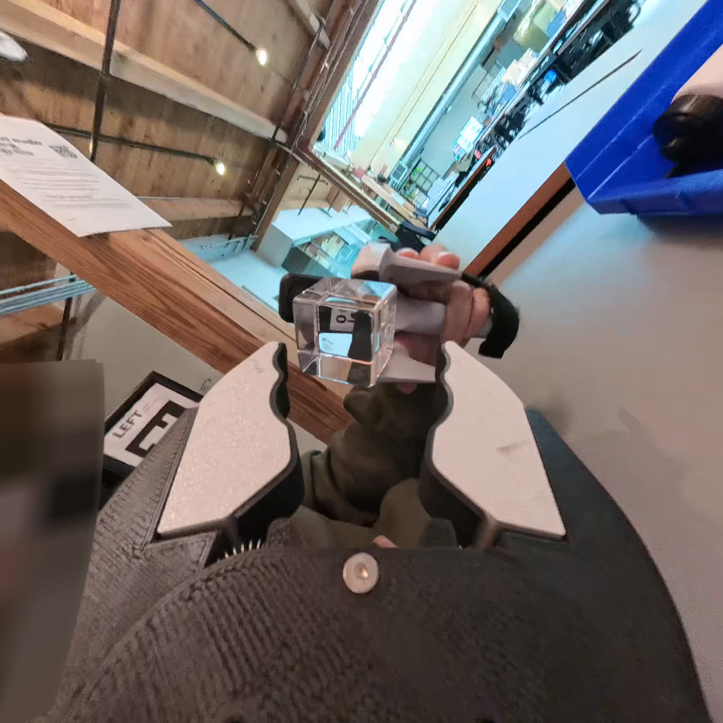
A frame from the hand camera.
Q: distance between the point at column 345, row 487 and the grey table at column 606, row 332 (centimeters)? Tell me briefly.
Just about 34.3 centimetres.
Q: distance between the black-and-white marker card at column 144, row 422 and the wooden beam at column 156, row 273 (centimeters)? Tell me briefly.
About 36.8 centimetres, straight-line.
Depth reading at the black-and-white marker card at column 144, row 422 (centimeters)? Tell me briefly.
About 73.6 centimetres from the camera.
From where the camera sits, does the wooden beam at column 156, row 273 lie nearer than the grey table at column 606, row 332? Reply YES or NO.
NO
